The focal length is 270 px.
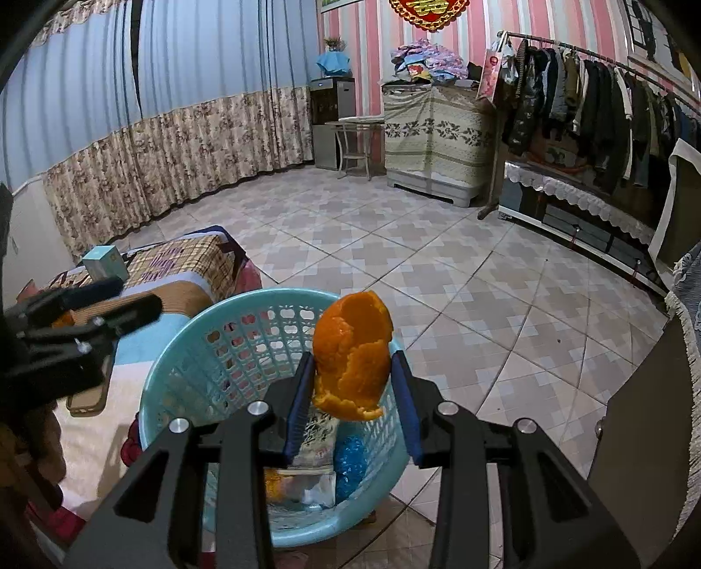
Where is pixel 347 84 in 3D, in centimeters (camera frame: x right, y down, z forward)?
(-4.0, -203.6, 215.7)

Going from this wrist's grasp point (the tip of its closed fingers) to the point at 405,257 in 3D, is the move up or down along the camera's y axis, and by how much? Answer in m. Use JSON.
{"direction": "up", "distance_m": 0.178}

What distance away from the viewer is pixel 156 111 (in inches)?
58.35

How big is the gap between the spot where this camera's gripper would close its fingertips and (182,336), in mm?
206

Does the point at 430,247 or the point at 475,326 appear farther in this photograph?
the point at 430,247

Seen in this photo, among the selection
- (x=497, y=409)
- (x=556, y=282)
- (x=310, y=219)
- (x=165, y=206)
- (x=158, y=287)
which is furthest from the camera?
(x=165, y=206)

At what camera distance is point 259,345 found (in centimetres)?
32.4

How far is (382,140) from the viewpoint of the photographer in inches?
87.95

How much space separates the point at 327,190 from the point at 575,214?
1.850 metres

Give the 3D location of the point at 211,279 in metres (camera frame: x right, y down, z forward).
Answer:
(-0.231, -0.012, 0.404)

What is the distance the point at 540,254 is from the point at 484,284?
564 mm

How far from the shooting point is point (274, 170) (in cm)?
273.4

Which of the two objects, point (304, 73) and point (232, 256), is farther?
point (304, 73)

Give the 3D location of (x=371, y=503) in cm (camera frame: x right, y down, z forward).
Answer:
(1.2, 13.5, 12.8)

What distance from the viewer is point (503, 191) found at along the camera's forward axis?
1539mm

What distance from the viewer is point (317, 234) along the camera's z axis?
1467 mm

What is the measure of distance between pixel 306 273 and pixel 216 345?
3.002 ft

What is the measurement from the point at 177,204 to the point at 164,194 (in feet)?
0.745

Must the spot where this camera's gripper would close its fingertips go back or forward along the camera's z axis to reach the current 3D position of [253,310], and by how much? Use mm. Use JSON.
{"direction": "forward", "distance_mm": 159}

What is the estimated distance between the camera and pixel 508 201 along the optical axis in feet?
5.060

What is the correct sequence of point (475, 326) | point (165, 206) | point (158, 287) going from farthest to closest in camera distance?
point (165, 206) → point (475, 326) → point (158, 287)

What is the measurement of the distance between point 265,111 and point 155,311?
112.41 inches

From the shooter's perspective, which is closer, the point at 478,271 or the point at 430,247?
the point at 478,271

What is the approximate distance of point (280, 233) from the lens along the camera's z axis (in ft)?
4.944

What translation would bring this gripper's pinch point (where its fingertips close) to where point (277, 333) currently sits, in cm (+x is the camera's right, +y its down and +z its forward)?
(-9.0, 2.0, 18.4)

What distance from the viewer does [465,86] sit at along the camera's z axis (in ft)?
3.932

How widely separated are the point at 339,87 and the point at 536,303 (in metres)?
2.518
